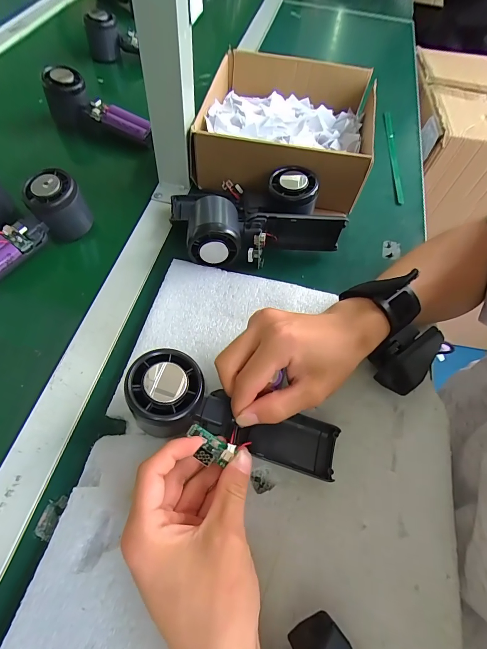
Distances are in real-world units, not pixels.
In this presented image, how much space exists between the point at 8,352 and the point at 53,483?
132mm

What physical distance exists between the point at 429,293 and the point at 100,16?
697mm

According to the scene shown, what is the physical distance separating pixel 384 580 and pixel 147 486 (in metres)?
0.179

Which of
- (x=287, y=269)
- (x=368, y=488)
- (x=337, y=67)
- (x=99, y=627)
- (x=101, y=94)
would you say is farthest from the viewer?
(x=101, y=94)

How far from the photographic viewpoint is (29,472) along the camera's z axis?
0.781 feet

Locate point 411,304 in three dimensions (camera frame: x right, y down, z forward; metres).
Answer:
(0.134, -0.015, 0.274)

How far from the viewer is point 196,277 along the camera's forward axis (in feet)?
1.117

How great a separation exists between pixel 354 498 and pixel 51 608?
22.1cm

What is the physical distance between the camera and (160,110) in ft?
1.155

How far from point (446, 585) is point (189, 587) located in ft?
0.614

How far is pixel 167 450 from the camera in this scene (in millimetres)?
196

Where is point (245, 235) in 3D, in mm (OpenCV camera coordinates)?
(0, -91, 347)

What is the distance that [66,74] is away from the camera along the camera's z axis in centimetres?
44.8

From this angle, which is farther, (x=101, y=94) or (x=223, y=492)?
(x=101, y=94)

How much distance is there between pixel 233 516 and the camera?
0.179 m

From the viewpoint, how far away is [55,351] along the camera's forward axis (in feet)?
0.971

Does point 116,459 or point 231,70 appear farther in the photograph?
point 231,70

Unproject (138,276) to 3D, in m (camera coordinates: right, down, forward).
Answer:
(-0.114, -0.050, 0.346)

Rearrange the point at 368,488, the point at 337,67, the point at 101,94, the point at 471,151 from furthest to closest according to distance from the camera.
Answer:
the point at 471,151 > the point at 101,94 > the point at 337,67 > the point at 368,488

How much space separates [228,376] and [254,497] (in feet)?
0.316

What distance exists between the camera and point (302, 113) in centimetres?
45.0

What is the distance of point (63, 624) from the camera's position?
184 mm

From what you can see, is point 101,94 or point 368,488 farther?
point 101,94
